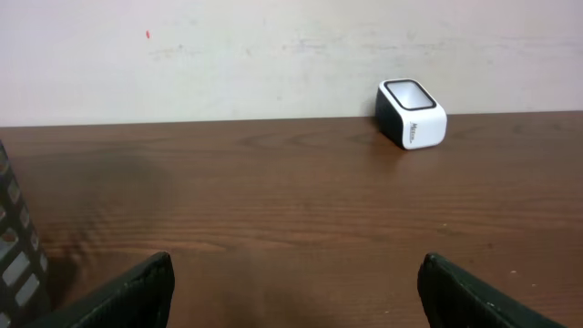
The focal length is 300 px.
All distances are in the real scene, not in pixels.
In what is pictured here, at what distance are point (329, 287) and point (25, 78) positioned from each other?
2.142ft

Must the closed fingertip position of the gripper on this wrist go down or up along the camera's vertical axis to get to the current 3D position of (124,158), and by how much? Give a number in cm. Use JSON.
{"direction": "up", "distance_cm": 4.4}

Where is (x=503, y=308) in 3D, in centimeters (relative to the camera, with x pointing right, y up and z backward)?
(4.3, -3.0, -6.0)

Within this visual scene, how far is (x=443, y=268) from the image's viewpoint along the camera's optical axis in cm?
8.0

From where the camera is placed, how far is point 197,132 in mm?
559

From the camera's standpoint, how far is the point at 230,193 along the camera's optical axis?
1.309 ft

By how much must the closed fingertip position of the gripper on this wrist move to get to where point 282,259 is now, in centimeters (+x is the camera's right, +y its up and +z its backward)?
(-1.0, -6.4, -21.0)

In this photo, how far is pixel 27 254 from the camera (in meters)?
0.214

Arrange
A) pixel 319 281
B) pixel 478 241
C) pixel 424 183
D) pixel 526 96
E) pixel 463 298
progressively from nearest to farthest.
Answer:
pixel 463 298 → pixel 319 281 → pixel 478 241 → pixel 424 183 → pixel 526 96

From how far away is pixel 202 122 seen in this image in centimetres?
59.7

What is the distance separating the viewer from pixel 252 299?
0.265 meters

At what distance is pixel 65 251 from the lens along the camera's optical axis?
0.312 metres

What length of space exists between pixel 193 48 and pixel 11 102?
0.371 metres

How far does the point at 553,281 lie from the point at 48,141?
74.8 cm

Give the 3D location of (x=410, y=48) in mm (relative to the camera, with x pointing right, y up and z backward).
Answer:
(223, 221, -564)

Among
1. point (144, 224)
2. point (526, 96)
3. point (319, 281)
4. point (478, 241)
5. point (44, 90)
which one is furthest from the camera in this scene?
point (526, 96)

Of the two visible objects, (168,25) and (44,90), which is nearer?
(168,25)

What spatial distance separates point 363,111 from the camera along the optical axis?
2.038 feet

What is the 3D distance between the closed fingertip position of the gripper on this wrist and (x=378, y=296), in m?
0.209

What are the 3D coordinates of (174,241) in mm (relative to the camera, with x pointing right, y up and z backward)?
(-131, -85, -324)

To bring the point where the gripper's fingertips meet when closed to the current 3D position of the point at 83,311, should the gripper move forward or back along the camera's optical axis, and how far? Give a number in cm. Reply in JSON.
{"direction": "back", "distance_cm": 3.6}

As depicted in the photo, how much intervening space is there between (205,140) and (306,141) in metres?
0.181

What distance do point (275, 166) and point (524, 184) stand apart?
360mm

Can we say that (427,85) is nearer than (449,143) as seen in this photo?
No

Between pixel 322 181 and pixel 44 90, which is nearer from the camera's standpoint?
pixel 322 181

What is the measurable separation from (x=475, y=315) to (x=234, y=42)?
0.555 m

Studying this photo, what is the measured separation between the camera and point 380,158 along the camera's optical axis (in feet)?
1.569
